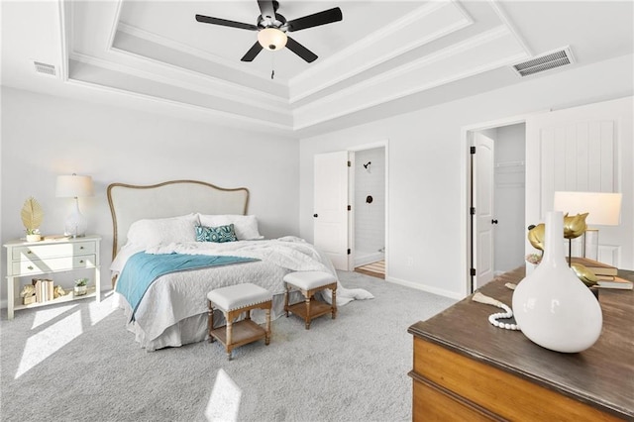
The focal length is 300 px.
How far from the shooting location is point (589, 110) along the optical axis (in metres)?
2.57

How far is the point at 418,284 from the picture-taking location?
159 inches

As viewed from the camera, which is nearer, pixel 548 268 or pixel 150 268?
pixel 548 268

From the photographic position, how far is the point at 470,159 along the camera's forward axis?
3.62 meters

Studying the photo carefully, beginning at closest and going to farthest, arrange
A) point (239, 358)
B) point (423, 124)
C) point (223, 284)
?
point (239, 358) < point (223, 284) < point (423, 124)

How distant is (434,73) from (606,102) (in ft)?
4.88

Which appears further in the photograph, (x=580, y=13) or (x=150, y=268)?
(x=150, y=268)

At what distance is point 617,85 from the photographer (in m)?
2.60

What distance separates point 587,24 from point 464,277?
2622 millimetres

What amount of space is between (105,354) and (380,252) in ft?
16.3

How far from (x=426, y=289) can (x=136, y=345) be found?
3326 millimetres

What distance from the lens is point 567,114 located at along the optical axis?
2693mm

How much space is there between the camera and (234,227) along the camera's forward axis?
4.23 m

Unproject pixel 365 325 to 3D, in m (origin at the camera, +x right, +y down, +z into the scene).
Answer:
(0.46, 1.10, 2.84)

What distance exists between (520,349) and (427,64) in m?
3.21

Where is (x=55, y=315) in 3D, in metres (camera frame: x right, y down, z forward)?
(-2.69, 1.08, 3.04)

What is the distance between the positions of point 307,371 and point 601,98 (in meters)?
3.46

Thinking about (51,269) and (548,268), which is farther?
(51,269)

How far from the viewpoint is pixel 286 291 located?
9.99 feet

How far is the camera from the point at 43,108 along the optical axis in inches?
135

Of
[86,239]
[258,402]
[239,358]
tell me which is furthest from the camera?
[86,239]

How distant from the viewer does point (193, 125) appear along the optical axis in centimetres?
454

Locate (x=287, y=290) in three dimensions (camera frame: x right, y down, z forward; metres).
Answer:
(-0.30, 0.82, 3.04)
